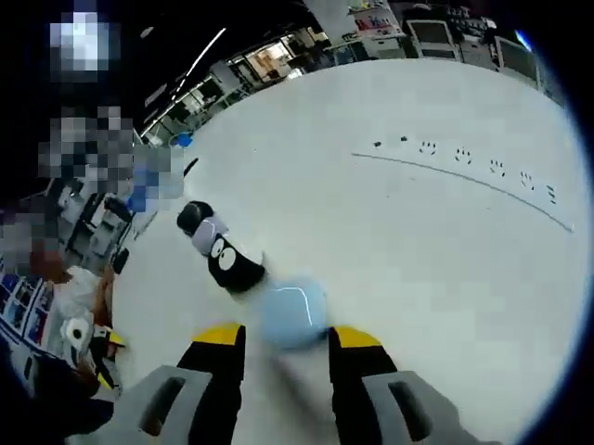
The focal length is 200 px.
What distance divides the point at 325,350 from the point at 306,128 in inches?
12.65

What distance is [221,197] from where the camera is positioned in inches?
12.19

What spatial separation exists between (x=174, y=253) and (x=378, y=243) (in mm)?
309

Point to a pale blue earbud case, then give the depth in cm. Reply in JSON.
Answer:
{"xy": [293, 313], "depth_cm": 12.0}

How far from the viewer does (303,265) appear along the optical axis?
0.535ft

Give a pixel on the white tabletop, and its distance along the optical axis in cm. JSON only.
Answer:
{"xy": [436, 250], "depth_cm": 11.1}

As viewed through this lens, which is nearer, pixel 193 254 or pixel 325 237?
pixel 325 237

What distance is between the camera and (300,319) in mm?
117

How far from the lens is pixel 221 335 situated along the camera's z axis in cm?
8.2

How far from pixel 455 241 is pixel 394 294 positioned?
62 millimetres

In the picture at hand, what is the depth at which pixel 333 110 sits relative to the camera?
29.7 cm

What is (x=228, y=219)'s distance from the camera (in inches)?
10.19

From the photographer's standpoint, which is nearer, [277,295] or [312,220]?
[277,295]

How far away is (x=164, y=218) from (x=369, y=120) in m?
0.495

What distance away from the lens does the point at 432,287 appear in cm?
10.1

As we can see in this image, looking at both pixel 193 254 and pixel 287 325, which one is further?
pixel 193 254

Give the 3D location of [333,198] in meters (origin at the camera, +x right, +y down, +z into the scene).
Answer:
(0.043, -0.036, 0.186)

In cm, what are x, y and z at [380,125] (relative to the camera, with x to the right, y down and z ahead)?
(12.1, -14.8, 21.3)

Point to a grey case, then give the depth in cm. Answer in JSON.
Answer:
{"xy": [206, 233], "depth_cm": 23.0}

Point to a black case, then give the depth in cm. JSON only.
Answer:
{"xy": [237, 266], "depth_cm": 16.0}

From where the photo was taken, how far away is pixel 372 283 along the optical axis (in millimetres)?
126
